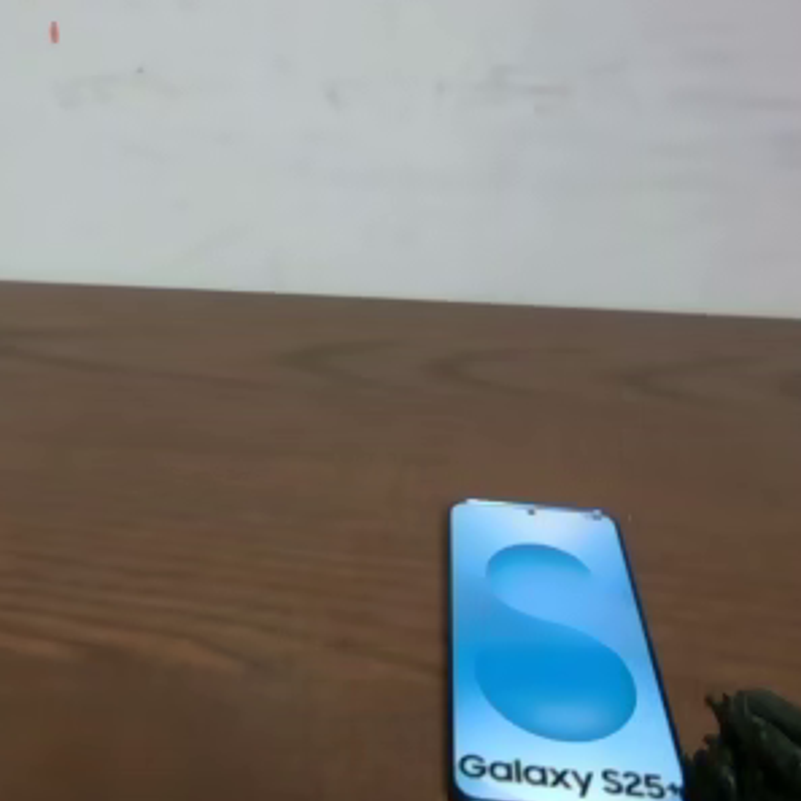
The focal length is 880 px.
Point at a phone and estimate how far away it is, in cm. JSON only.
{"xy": [565, 756], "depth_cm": 27.8}
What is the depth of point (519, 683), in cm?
30.4
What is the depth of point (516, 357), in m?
0.541
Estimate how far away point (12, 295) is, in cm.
60.5
